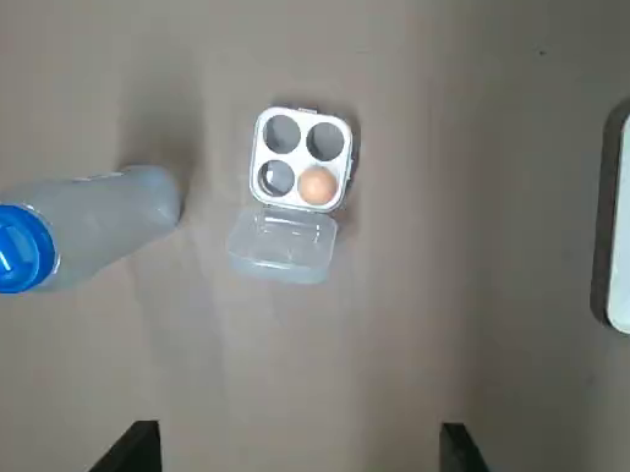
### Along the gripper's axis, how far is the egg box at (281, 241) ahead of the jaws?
12.9 inches or so.

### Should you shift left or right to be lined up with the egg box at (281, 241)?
I'm going with left.

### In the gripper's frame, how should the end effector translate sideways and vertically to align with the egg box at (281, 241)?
Go 1.7 inches left and 1.7 inches up.

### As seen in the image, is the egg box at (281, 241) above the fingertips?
Yes.

